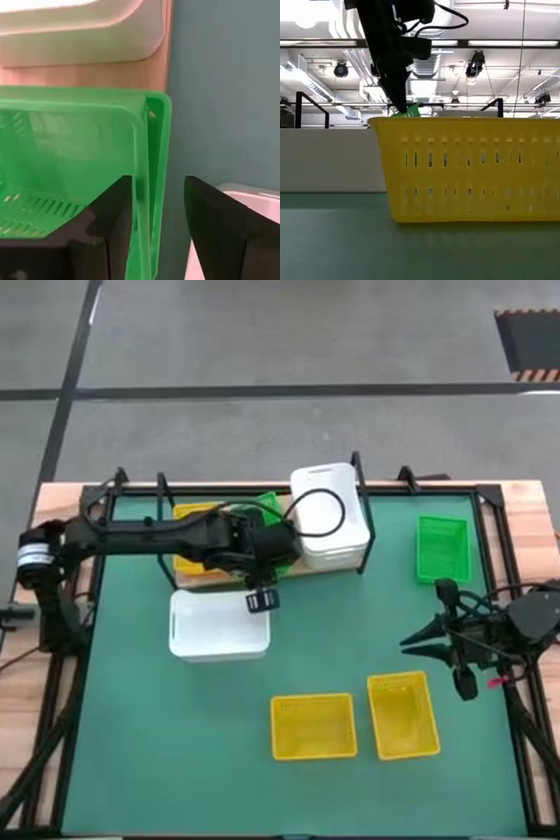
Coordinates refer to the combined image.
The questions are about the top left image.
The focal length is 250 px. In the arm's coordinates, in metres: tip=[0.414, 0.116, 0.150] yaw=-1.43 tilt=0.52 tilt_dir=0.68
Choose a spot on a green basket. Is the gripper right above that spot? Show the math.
Green basket: at (32, 168)
Going straight down, the gripper lands at: (188, 174)
Error right in the picture ≈ -0.134 m
Error up in the picture ≈ 0.006 m
Picture right, in the arm's axes = (cos(yaw), sin(yaw)) = (cos(-1.43), sin(-1.43)) = (0.140, -0.990)
Picture up, in the arm's axes = (-sin(yaw), cos(yaw)) = (0.990, 0.140)
Move = error right · picture right + error up · picture up = -0.134 · (0.140, -0.990) + 0.006 · (0.990, 0.140) = (-0.013, 0.134) m
New position = tip + move = (0.414, 0.116) + (-0.013, 0.134) = (0.401, 0.250) m
Distance to move = √((-0.013)² + 0.134²) = 0.135 m
Lined up (within 0.02 m)? 0.135 ≥ 0.02, so no
